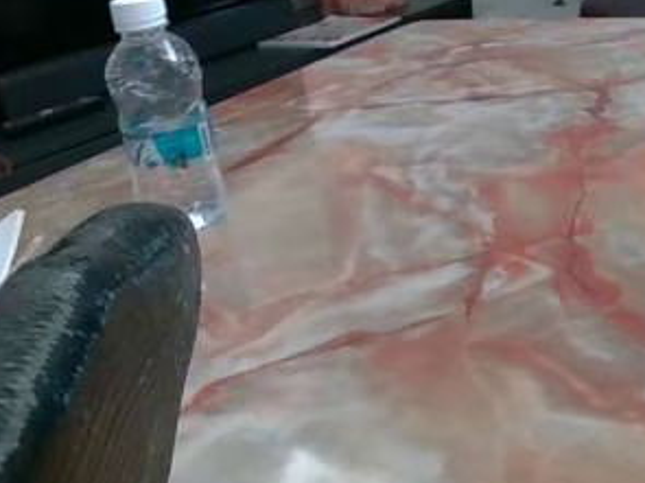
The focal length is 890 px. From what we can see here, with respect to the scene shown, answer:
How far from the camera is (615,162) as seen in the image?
552mm

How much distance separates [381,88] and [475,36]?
21.0 centimetres

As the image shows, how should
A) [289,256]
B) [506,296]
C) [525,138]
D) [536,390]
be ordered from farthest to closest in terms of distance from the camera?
[525,138] → [289,256] → [506,296] → [536,390]

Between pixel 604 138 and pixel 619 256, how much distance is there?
185 millimetres

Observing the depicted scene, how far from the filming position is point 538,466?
0.984 feet

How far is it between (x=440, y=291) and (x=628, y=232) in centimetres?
11.1

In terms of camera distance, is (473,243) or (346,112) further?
(346,112)

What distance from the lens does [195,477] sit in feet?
1.068

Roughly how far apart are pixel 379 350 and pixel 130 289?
0.315 meters

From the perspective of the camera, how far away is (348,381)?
36.8 centimetres

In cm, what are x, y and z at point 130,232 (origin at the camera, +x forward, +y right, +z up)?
(8.5, -1.8, 0.1)

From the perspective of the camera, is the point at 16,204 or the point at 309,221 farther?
the point at 16,204

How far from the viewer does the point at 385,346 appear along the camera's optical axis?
0.389m

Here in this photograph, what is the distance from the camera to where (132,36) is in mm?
511

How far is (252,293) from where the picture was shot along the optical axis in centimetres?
45.7

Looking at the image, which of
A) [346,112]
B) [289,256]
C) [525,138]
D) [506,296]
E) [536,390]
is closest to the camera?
[536,390]

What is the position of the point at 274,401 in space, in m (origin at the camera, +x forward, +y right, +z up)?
(0.363, -0.020, -0.065)

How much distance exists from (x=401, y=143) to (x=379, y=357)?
29.5 cm

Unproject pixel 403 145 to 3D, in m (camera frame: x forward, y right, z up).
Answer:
(0.646, 0.057, 0.069)

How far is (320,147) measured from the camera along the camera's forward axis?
2.203ft

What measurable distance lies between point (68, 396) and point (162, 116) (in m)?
0.467

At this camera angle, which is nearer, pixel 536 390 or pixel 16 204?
pixel 536 390

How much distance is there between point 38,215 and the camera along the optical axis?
0.629 metres
